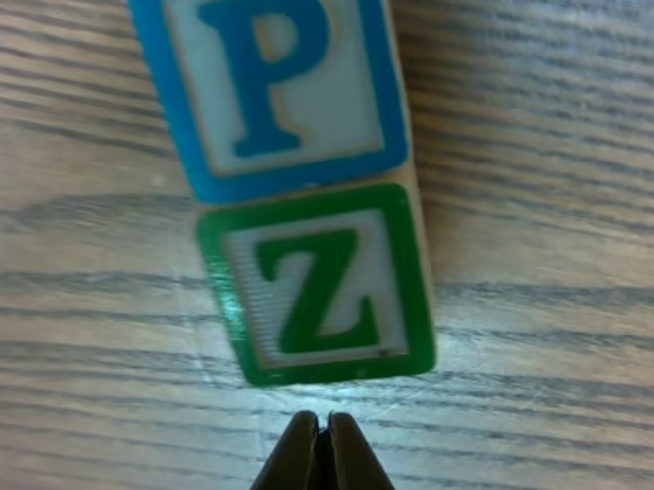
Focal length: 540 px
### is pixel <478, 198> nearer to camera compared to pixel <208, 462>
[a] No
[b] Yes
b

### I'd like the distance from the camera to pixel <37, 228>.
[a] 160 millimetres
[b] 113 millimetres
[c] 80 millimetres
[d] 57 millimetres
b

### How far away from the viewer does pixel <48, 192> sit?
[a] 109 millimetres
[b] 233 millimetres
a

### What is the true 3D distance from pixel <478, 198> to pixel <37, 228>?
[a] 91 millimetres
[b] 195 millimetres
a

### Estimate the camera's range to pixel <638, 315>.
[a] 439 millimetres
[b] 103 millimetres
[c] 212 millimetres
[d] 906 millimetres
b

